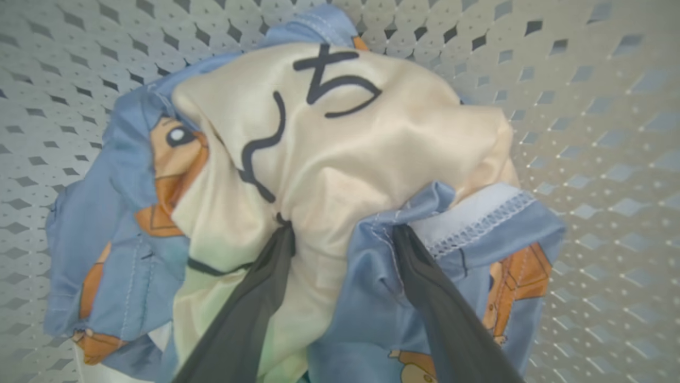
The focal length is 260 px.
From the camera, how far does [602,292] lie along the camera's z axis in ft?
0.471

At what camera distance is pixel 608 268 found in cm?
14.3

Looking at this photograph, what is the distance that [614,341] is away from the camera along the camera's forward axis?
0.140 meters

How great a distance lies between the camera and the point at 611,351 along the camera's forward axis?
139 millimetres

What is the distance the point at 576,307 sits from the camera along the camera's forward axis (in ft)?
0.480

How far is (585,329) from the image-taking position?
14.4cm

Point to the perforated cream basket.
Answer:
(584, 107)

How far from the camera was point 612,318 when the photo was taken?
0.142 m

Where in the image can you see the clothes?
(319, 160)
